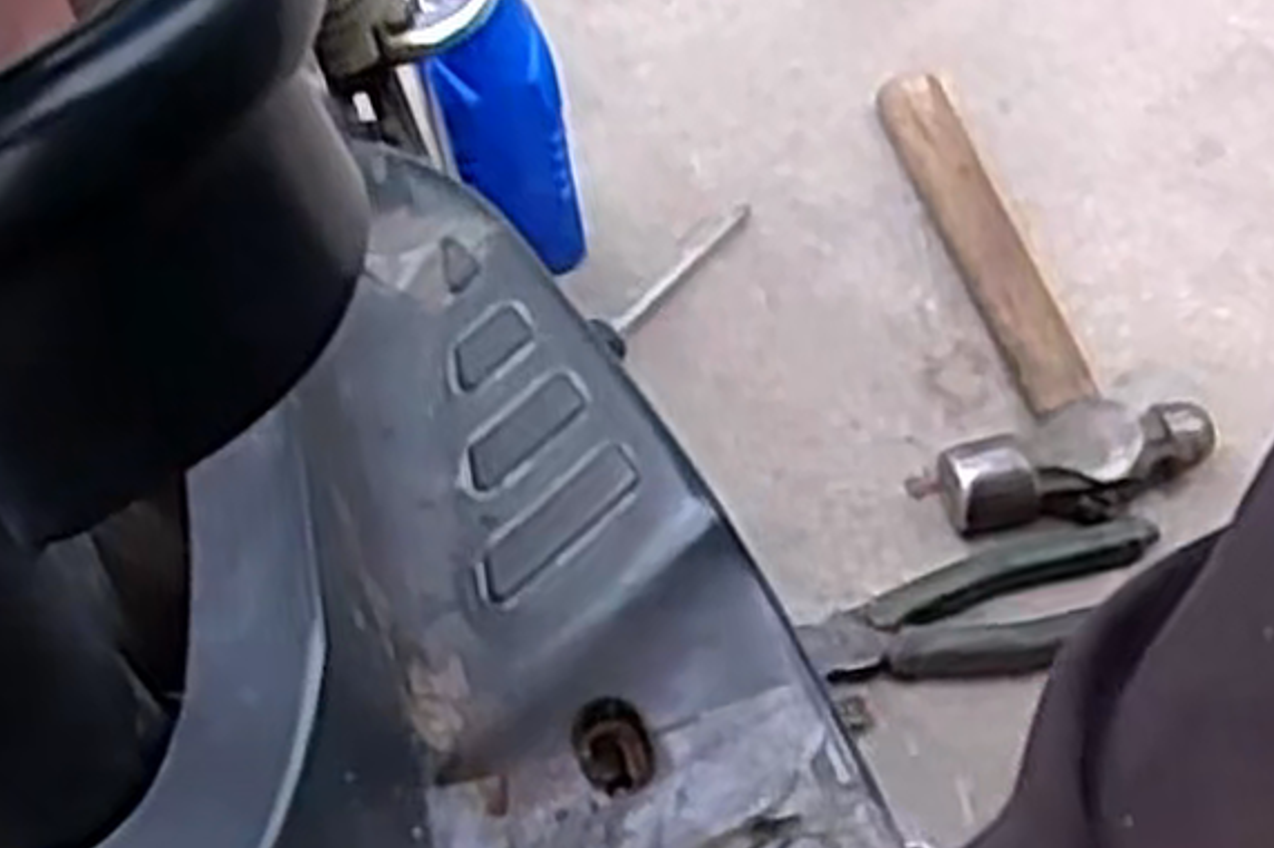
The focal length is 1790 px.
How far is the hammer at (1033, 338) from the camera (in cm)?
77.9
